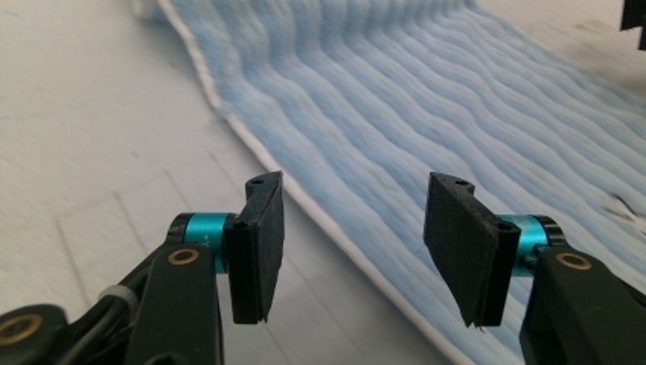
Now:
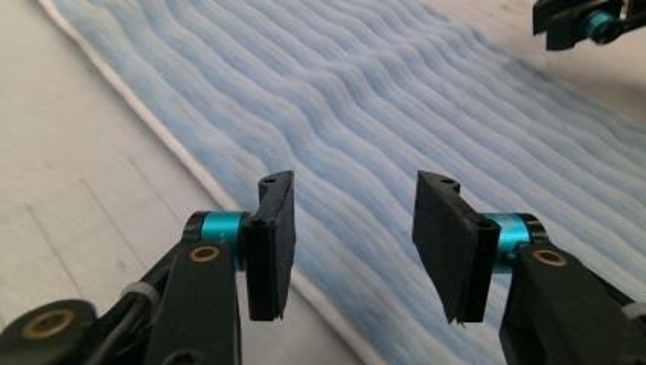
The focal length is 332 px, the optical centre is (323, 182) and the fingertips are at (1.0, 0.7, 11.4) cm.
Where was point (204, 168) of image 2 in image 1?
[284, 168]
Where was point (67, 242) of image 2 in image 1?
[151, 232]
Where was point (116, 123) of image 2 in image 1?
[198, 118]
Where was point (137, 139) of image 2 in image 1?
[218, 134]
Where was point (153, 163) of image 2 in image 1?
[232, 159]
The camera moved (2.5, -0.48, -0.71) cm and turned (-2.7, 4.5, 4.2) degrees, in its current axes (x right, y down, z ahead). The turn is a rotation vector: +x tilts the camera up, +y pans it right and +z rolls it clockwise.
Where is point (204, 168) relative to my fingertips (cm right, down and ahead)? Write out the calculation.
Match in image 1: (284, 168)
Lens distortion: small
Without the rotation = (284, 168) rotated by (2.7, -4.5, -4.2) degrees = (256, 156)
Disparity in x = 256 - 204 = 52 px
Pixels from centre = 256 - 323 = -67 px
Depth = (focal length * move right - pixels from centre * move ahead) / disparity = (332 * 2.5 - (-67) * (-0.71)) / 52 = (830 - 47.57) / 52 = 782.43 / 52 = 15.0 cm
Right of the camera = (x - centre x) * depth / focal length = (204 - 323) * 15.0 / 332 = -5.4 cm
Down from the camera = (y - centre y) * depth / focal length = (168 - 182) * 15.0 / 332 = -0.6 cm
Offset = (right, down, depth) - fingertips = (-5.4, -0.6, 15.0) - (1.0, 0.7, 11.4) = (-6.4, -1.3, 3.6) cm
Between the fingers? no
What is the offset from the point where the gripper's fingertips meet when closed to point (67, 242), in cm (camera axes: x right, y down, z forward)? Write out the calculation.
Match in image 1: (151, 232)
Lens distortion: small
Without the rotation = (151, 232) rotated by (2.7, -4.5, -4.2) degrees = (122, 232)
Disparity in x = 122 - 67 = 55 px
Pixels from centre = 122 - 323 = -201 px
Depth = (focal length * move right - pixels from centre * move ahead) / disparity = (332 * 2.5 - (-201) * (-0.71)) / 55 = (830 - 142.71) / 55 = 687.29 / 55 = 12.5 cm
Right of the camera = (x - centre x) * depth / focal length = (67 - 323) * 12.5 / 332 = -9.6 cm
Down from the camera = (y - centre y) * depth / focal length = (242 - 182) * 12.5 / 332 = 2.3 cm
Offset = (right, down, depth) - fingertips = (-9.6, 2.3, 12.5) - (1.0, 0.7, 11.4) = (-10.6, 1.6, 1.1) cm
Between the fingers? no
